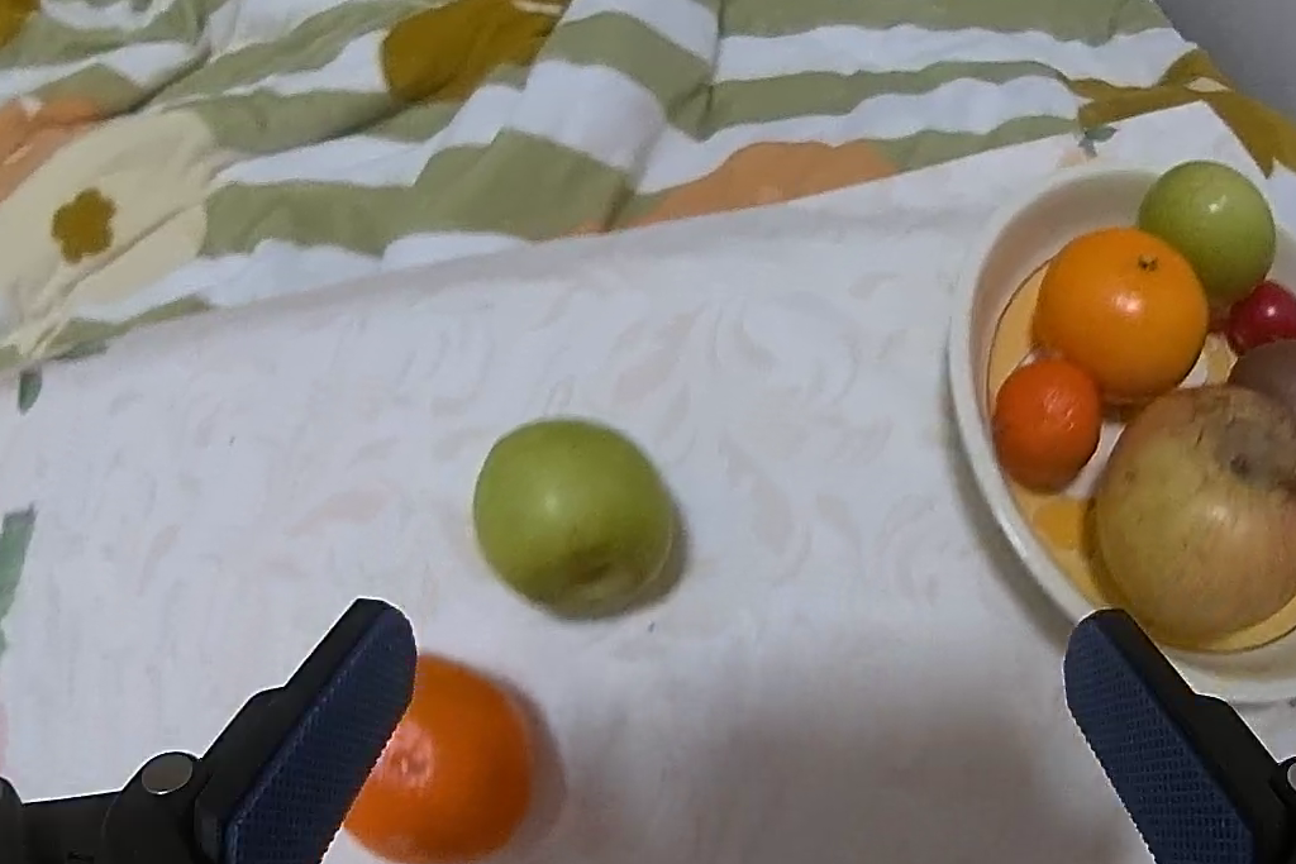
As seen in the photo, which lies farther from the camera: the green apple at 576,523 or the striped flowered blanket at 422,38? striped flowered blanket
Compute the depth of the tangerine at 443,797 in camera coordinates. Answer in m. 0.150
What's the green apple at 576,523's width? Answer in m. 0.053
